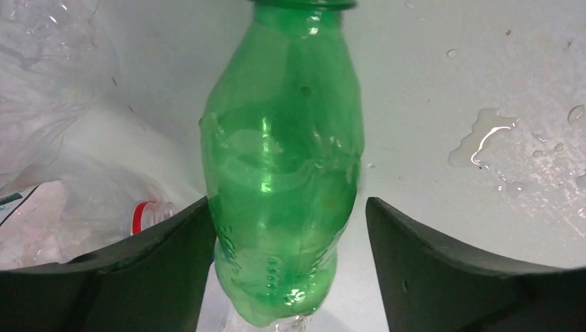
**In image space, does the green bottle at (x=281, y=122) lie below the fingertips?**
no

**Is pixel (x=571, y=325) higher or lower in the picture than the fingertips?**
lower

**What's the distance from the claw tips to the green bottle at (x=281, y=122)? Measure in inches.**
2.6

